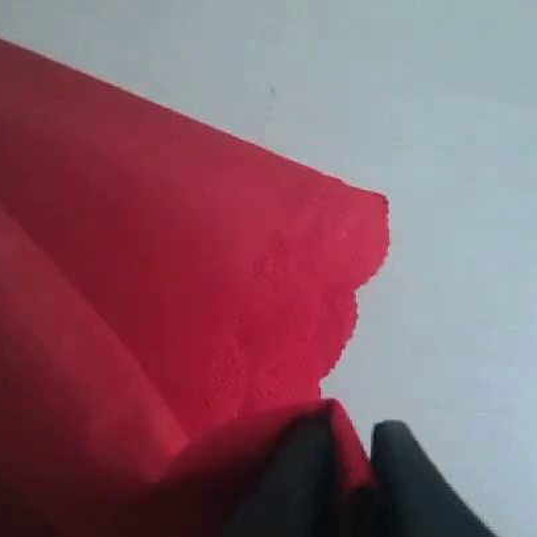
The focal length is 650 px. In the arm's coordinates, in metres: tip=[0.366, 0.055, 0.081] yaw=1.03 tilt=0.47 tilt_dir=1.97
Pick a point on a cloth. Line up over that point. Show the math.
Cloth: pixel (126, 288)
Where the gripper would land: (267, 401)
Offset right in the image: about -0.042 m
Offset up in the image: about 0.034 m
Image right, in the arm's axes = (cos(yaw), sin(yaw)) = (cos(1.03), sin(1.03)) = (0.515, 0.857)
Image up, in the arm's axes = (-sin(yaw), cos(yaw)) = (-0.857, 0.515)
Move = offset right * image right + offset up * image up = -0.042 * (0.515, 0.857) + 0.034 * (-0.857, 0.515) = (-0.051, -0.018) m
Target = tip + move = (0.366, 0.055) + (-0.051, -0.018) = (0.315, 0.037) m
Distance to move = sqrt((-0.051)^2 + (-0.018)^2) = 0.054 m
Lined up to begin with (within 0.02 m)? 0.054 >= 0.02, so no
